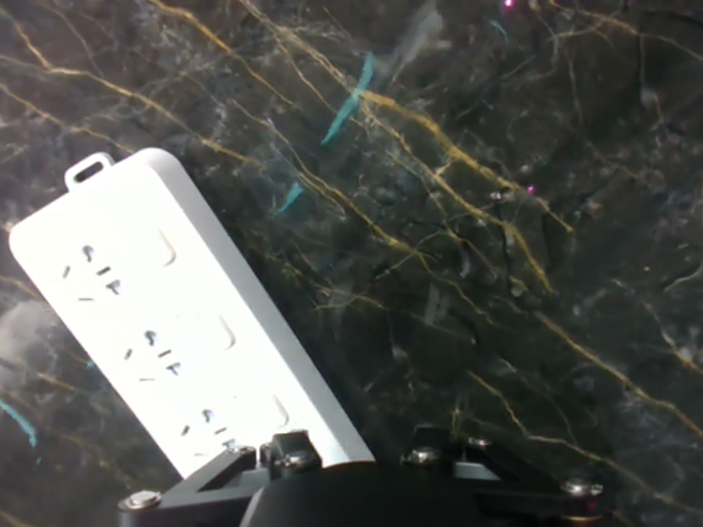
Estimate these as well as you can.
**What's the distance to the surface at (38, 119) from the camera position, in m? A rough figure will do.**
0.28

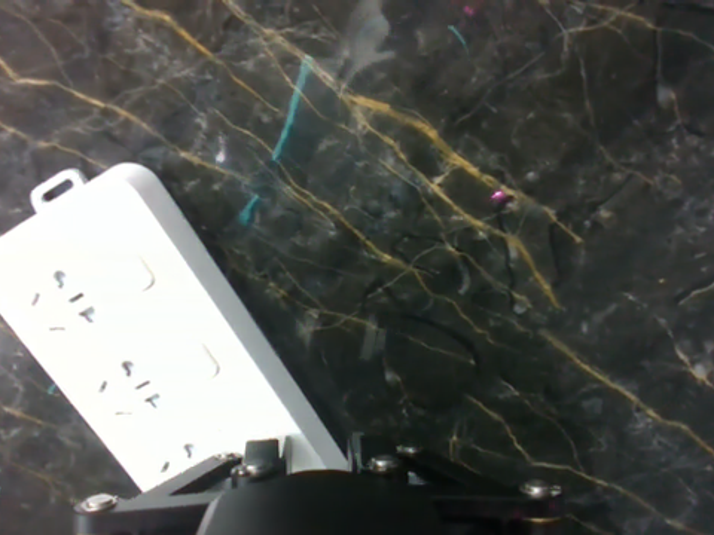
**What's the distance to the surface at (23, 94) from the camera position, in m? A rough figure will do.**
0.25

